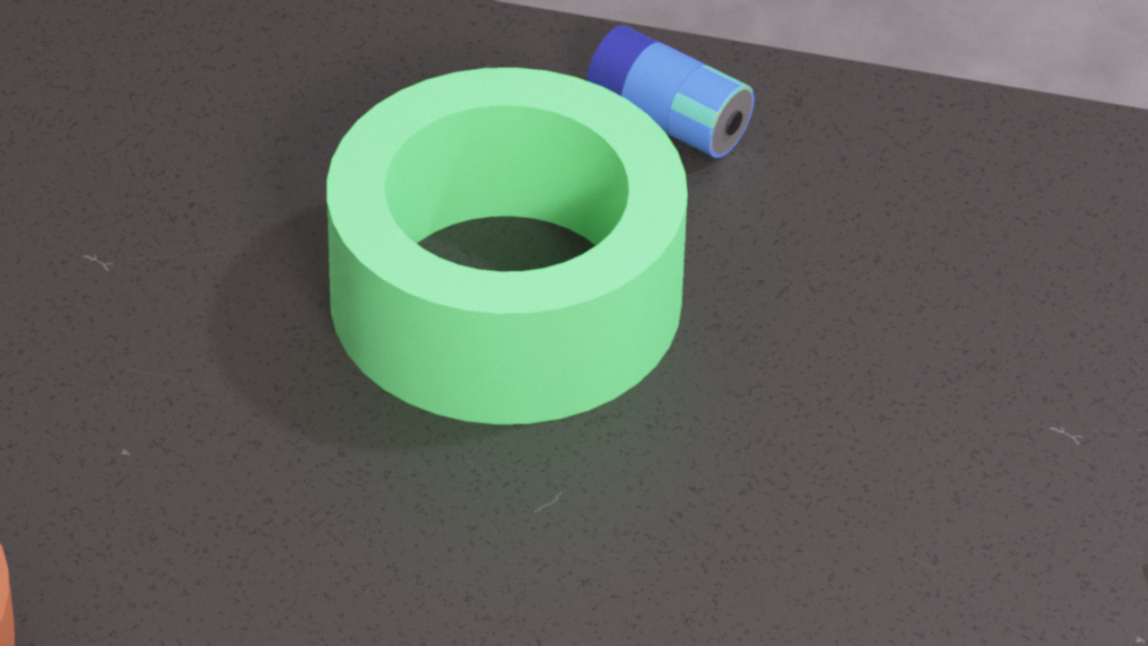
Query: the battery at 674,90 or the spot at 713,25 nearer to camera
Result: the battery at 674,90
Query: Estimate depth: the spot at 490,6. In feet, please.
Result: 4.8 feet
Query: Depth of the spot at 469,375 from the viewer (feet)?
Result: 4.3 feet
